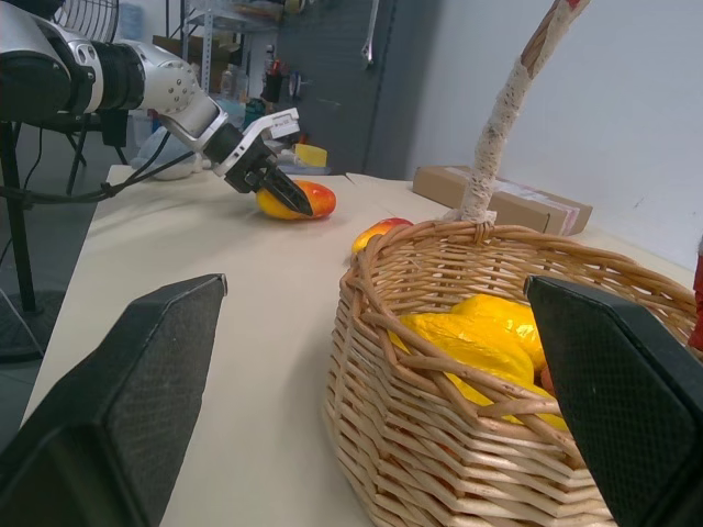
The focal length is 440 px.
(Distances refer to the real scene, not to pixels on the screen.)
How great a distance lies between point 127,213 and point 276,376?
30.4 centimetres

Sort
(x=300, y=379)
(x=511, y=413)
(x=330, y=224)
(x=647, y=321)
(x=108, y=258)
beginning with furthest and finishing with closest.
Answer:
(x=330, y=224) → (x=108, y=258) → (x=300, y=379) → (x=511, y=413) → (x=647, y=321)

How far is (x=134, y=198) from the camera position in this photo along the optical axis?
519mm

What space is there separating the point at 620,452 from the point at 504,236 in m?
0.250

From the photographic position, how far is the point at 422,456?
0.546 ft

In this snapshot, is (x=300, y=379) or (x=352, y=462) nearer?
(x=352, y=462)

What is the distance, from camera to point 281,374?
280mm

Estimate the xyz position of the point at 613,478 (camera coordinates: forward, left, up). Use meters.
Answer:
(0.068, -0.042, -0.035)

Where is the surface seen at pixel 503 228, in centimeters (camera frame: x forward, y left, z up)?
(30.1, -10.8, 2.2)

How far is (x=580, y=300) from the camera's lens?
0.258 feet

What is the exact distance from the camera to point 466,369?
147 millimetres

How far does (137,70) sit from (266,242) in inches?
7.96

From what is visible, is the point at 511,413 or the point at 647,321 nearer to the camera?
the point at 647,321

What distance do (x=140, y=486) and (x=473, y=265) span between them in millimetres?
282

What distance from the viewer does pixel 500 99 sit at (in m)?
0.264

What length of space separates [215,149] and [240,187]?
4.8 centimetres

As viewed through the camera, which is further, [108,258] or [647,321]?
[108,258]

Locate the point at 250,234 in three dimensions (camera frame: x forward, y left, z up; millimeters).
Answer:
(485, 108, 29)

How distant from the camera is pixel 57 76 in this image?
0.332 meters

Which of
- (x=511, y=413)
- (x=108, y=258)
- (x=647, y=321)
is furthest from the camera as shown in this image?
(x=108, y=258)

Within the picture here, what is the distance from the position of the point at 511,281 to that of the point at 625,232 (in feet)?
1.874

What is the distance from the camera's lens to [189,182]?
2.003ft

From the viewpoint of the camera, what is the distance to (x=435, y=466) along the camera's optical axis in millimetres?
161
